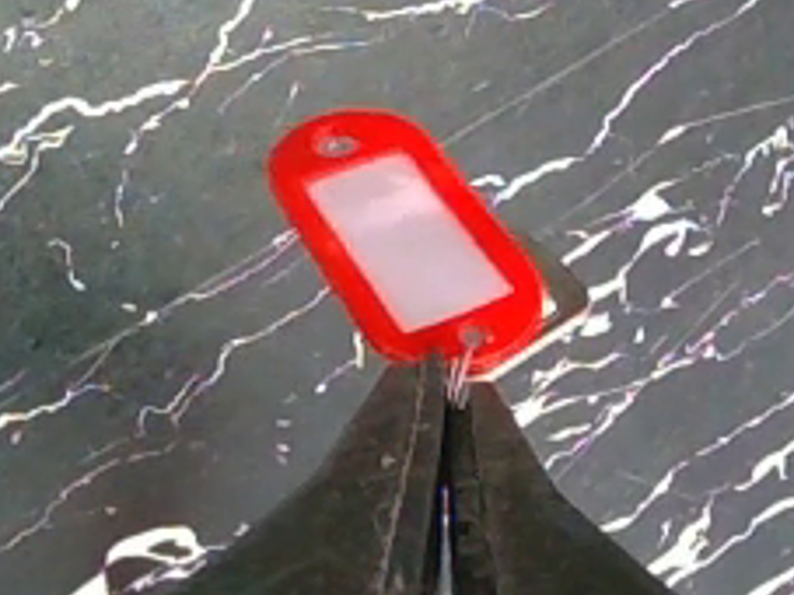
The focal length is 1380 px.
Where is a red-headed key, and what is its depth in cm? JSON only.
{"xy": [400, 232], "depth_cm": 16.0}
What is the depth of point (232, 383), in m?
0.285
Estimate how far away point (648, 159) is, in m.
0.302
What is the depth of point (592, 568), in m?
0.089
